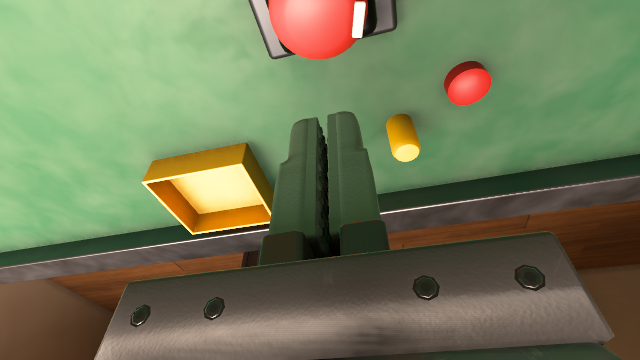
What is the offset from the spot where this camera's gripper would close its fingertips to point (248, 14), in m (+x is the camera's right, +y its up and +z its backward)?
(-0.051, 0.095, -0.075)

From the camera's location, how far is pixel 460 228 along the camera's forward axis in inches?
66.29

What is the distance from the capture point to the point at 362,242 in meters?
0.075

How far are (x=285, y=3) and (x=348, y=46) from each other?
0.038 m

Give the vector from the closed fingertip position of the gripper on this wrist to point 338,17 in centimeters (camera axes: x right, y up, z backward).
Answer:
(0.3, 6.5, -1.9)

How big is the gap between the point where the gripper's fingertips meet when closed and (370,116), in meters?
0.144

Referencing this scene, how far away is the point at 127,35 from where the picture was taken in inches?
8.47

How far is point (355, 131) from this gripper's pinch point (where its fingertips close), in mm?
25

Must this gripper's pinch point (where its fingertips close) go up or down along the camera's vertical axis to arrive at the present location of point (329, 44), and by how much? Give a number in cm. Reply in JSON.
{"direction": "up", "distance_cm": 5.6}

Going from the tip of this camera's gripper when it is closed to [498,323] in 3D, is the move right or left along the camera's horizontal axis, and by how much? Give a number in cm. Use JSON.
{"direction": "right", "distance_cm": 2.4}

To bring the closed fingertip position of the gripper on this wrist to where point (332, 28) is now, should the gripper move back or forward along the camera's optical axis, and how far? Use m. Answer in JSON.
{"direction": "forward", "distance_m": 0.023}

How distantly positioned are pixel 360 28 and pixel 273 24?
4.3 centimetres

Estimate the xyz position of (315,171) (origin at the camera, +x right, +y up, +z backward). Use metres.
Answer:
(-0.001, 0.003, -0.098)

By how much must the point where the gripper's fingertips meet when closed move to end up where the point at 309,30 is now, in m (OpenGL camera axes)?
(-0.010, 0.061, -0.023)

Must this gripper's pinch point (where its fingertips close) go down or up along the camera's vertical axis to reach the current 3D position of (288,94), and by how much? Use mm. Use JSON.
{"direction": "up", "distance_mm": 55}

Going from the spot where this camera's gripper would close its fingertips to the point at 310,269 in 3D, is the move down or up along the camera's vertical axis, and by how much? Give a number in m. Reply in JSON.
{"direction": "down", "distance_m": 0.030}

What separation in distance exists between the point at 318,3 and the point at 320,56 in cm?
2.7

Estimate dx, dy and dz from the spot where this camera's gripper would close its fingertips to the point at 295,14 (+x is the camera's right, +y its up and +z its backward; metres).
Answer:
(-0.017, 0.066, -0.018)

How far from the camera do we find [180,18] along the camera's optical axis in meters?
0.207

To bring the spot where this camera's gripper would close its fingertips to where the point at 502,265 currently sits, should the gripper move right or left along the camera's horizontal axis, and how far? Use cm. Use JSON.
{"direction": "right", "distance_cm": 2.8}
